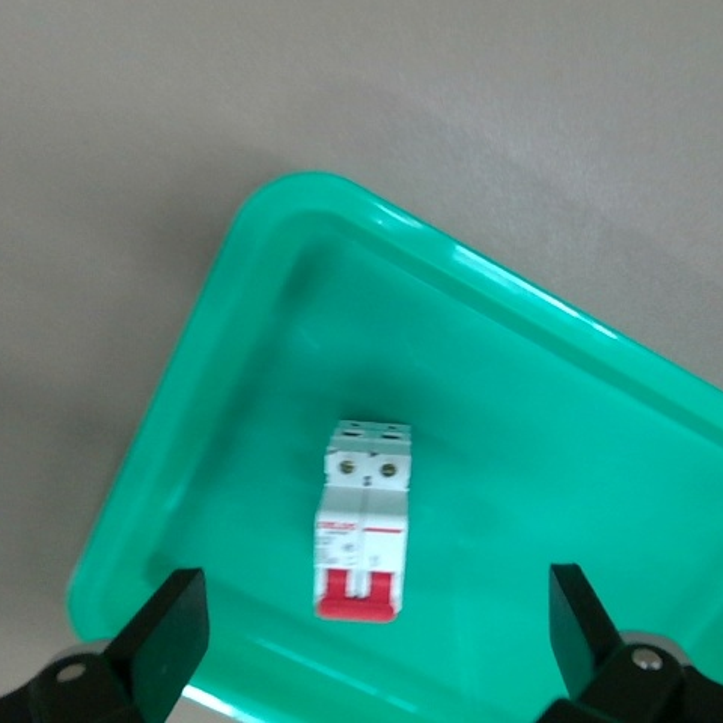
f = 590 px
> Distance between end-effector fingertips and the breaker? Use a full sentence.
The distance from the fingertips to the breaker is 2.7 in.
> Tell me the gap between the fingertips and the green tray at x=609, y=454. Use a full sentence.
Right now, the green tray is 6.5 in from the gripper tips.
